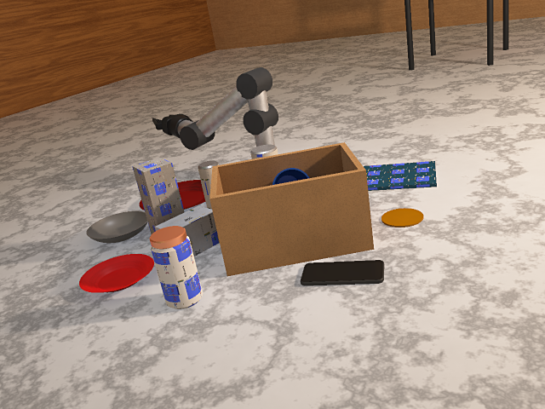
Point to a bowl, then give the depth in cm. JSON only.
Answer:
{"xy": [117, 227], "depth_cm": 138.8}

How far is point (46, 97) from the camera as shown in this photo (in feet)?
12.325

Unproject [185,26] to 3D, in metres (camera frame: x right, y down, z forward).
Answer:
(-0.799, -1.624, 4.874)

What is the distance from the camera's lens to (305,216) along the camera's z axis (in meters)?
1.032

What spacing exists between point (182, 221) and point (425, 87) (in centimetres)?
153.4

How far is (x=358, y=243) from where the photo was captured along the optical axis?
106.3cm

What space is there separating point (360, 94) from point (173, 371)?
1.829 m

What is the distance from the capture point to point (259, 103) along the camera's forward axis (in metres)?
1.489

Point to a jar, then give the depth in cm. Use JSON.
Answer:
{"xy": [175, 267], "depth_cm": 94.4}

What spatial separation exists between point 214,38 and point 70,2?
1.638 metres

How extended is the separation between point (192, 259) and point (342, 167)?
42.5cm

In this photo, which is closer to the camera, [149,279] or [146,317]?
[146,317]

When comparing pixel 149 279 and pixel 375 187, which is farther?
pixel 375 187

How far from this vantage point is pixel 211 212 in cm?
118.5

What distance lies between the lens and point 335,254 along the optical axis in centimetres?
106.8

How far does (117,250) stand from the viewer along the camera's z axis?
50.10 inches

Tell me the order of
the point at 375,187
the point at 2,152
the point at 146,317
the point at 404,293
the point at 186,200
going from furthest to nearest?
the point at 2,152 → the point at 186,200 → the point at 375,187 → the point at 146,317 → the point at 404,293

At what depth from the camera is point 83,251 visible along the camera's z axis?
4.252ft

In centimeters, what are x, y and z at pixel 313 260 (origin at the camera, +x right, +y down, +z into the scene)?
(8.3, 11.2, 106.9)
